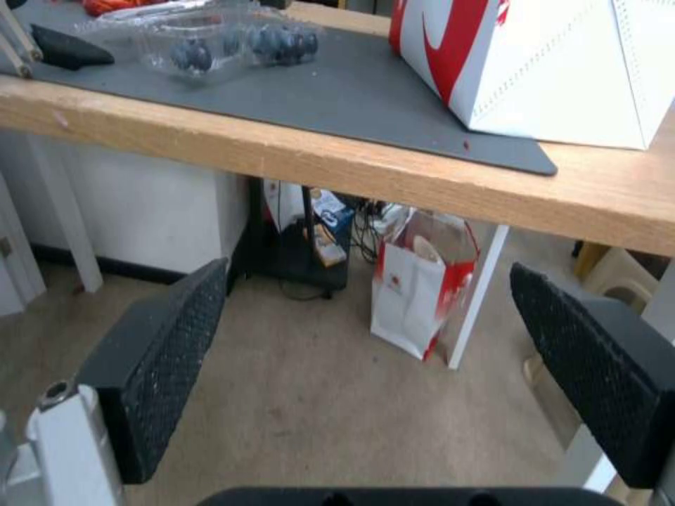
Tell me which of the spot at pixel (x=248, y=205) and the spot at pixel (x=128, y=367) is more distant from the lens. Tell me briefly. That's the spot at pixel (x=248, y=205).
What distance separates the spot at pixel (x=280, y=246) from the camera? [inches] Tell me briefly. Close to 52.9 inches.
Who's farther from the camera here, the spot at pixel (x=246, y=308) or the spot at pixel (x=560, y=93)? Tell me briefly. The spot at pixel (x=246, y=308), by depth.
The spot at pixel (x=172, y=410) is it farther from camera than the spot at pixel (x=383, y=358)? no
Tell me how far it is between the spot at pixel (x=172, y=410) and the spot at pixel (x=560, y=93). [inches] Tell me briefly. 14.0 inches or so.
In three-dimensional space, how far apart are the spot at pixel (x=128, y=367) and the spot at pixel (x=248, y=205)? [inches] Tell me briefly. Close to 53.0 inches.
